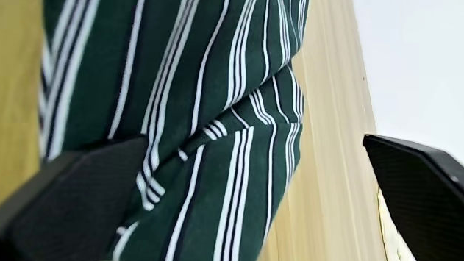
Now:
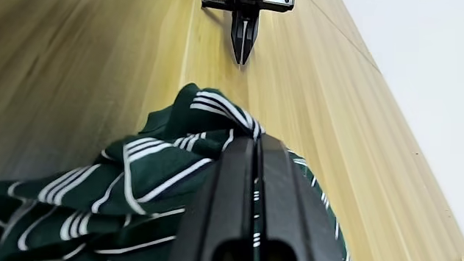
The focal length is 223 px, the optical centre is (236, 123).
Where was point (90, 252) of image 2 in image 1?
moved
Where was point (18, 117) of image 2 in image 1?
out of view
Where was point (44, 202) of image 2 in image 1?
moved
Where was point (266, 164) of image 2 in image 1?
on the gripper
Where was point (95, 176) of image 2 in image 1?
moved
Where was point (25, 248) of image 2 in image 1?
moved
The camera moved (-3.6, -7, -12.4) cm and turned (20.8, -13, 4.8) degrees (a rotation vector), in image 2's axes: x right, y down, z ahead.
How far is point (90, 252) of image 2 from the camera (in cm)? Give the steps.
Match in image 1: it moved, so can't triangulate
Depth ≈ 11.6 cm
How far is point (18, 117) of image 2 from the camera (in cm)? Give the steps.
Match in image 1: out of view, so can't triangulate
Depth ≈ 13.5 cm
